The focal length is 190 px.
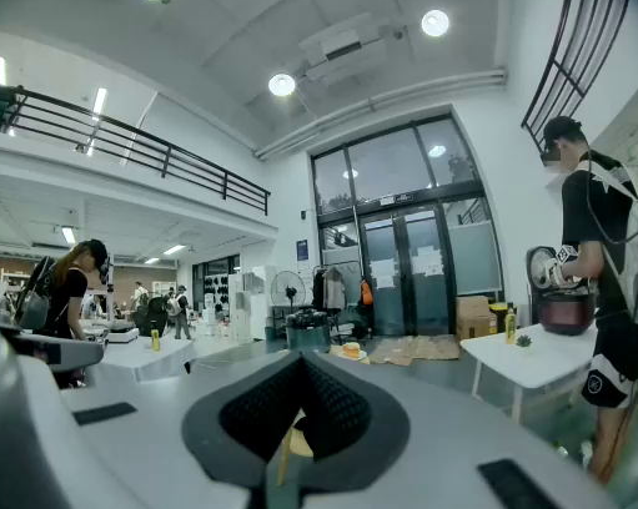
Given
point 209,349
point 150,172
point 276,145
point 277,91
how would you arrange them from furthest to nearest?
point 276,145
point 209,349
point 277,91
point 150,172

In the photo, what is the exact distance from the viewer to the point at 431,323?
311.2 cm

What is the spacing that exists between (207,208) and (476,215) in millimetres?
4909

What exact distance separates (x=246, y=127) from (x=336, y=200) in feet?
10.123

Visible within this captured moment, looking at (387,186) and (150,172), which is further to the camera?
(387,186)

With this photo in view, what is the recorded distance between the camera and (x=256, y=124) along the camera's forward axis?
447.1cm

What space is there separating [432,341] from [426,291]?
2.971 feet

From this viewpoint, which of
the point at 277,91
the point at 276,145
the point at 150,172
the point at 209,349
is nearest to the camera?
the point at 150,172

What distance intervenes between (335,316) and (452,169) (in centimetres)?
391.8

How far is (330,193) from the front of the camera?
4387 mm

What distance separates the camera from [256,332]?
3939 millimetres

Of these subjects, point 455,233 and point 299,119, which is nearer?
point 455,233

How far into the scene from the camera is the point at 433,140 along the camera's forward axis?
3431 millimetres

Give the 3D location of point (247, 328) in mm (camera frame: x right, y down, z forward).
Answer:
(-1681, 1771, 4102)

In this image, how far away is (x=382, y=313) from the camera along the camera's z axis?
139.69 inches

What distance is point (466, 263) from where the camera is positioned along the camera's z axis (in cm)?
298.8

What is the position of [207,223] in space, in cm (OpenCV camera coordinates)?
(-199.3, -56.6, 305.4)

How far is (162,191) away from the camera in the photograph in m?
2.223

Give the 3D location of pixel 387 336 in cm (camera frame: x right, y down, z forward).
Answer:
(136.2, 159.1, 342.3)

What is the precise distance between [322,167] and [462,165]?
317.5 cm

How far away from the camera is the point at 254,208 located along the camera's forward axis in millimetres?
4231

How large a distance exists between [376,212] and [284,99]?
3.621 meters
